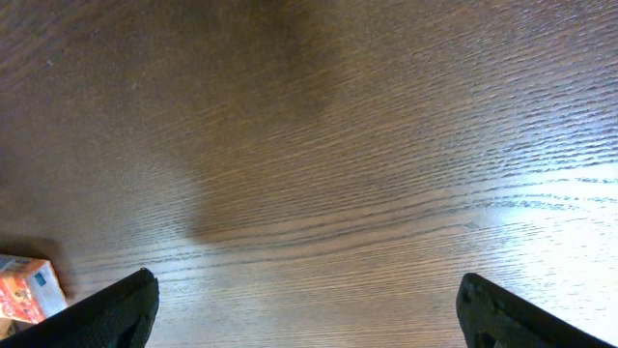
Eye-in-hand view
How far in the gripper's pointing direction does the orange plastic-wrapped tissue pack lie beyond the fingertips, in m?

0.118m

Left or right: where is the orange plastic-wrapped tissue pack relative to the jaws?

left

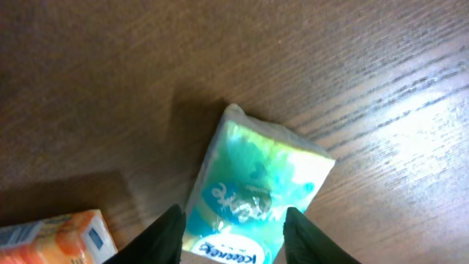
How far in the gripper's pointing direction does the teal pack near (266, 168) lie beyond the fingertips, in m?

0.011m

Left or right: where is the teal pack near (266, 168) relative to the jaws?

right

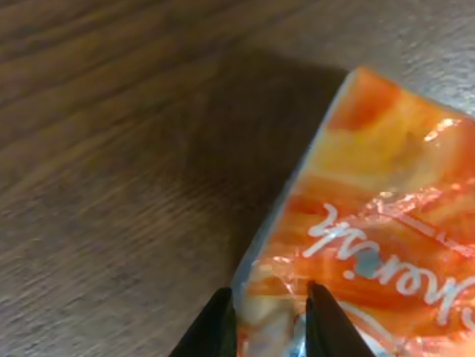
Left or right: where is the snack bag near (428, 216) relative to the jaws?

right

